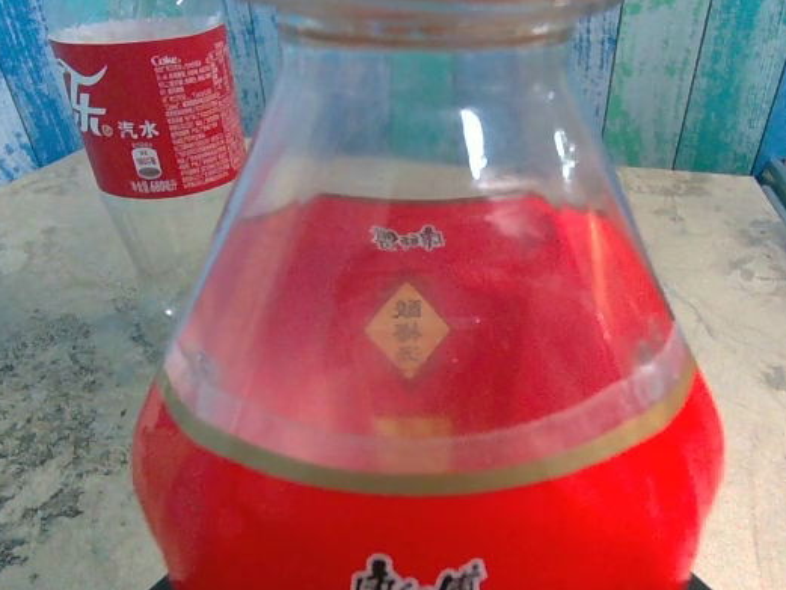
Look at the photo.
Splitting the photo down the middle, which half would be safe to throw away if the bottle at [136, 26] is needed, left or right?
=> right
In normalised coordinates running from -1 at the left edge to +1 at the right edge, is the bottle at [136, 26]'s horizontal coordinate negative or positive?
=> negative
